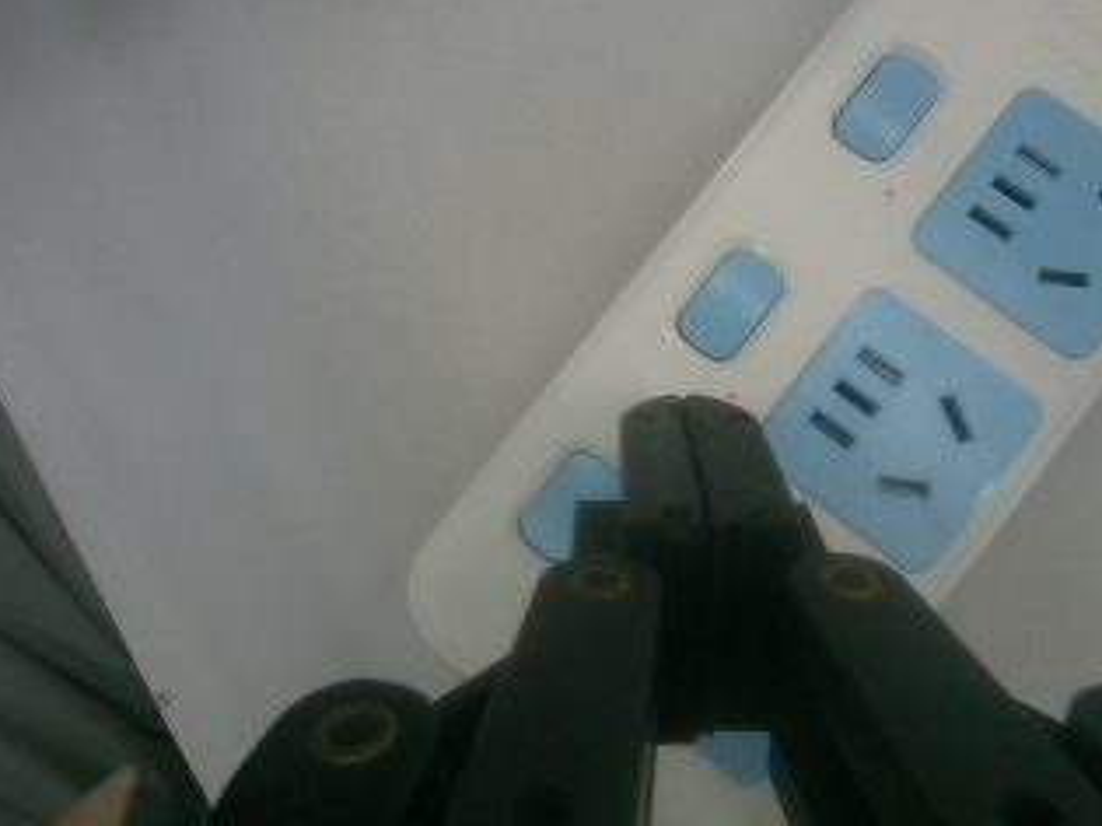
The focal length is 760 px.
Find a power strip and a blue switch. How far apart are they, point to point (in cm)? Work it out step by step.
Power strip: at (995, 302), depth ≈ 12.0 cm
Blue switch: at (729, 302), depth ≈ 12.4 cm
Difference in the image plane ≈ 4.2 cm
Depth difference = 12.4 − 12.0 = 0.4 cm
Distance = √(difference in the image plane² + depth difference²) = √(4.2² + 0.4²) = 4.2 cm
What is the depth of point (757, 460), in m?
0.086
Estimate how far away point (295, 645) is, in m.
0.155
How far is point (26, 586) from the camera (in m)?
0.212
